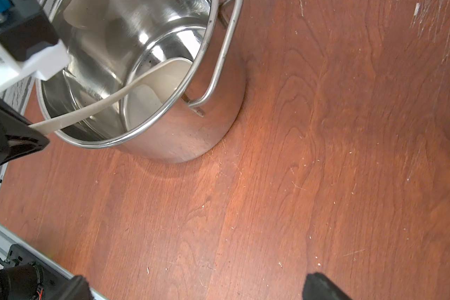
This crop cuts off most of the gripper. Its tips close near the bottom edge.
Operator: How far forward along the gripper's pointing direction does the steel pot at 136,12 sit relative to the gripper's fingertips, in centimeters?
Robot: 39.1
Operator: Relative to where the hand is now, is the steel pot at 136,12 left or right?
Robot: left
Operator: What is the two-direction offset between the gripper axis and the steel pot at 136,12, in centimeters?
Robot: left 10.9, up 10.9
